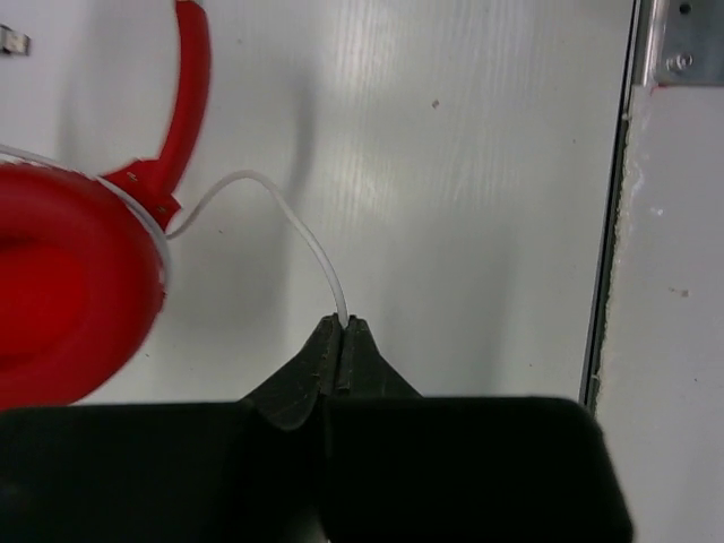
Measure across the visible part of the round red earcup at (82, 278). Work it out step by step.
Actual span ≈ 7.0 cm
Edge pixels: (82, 175), (82, 396)
Span in the image = 396 − 175 = 221 px
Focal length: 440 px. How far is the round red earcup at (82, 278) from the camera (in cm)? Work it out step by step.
Depth = focal length × actual span / span in the image = 440 × 7.0 / 221 = 13.9 cm
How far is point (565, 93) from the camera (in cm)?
26.9
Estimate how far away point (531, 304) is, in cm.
28.6
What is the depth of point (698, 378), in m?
0.278
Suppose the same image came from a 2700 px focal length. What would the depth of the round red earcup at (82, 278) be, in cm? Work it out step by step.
Depth = focal length × actual span / span in the image = 2700 × 7.0 / 221 = 85.5 cm
